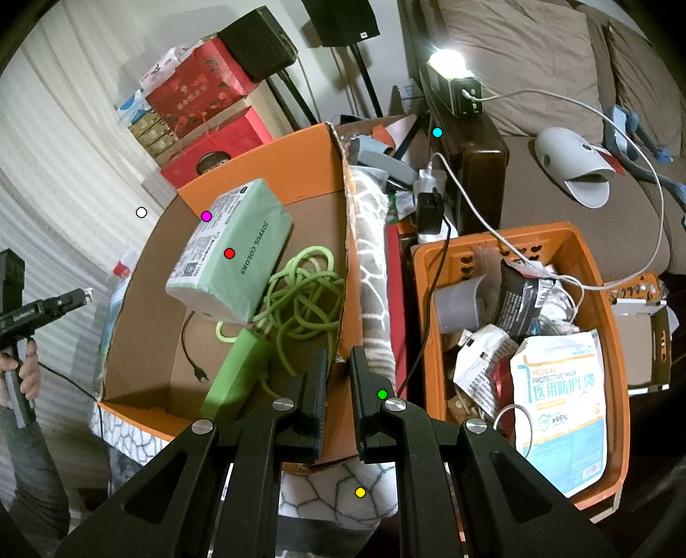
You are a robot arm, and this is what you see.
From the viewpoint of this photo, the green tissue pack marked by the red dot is 21.1 cm away.
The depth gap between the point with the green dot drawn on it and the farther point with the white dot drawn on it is 49.8 cm.
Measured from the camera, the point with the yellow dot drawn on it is 15.1 cm away.
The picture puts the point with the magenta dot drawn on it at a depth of 25.4 cm.
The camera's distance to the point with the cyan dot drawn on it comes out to 42.0 cm.
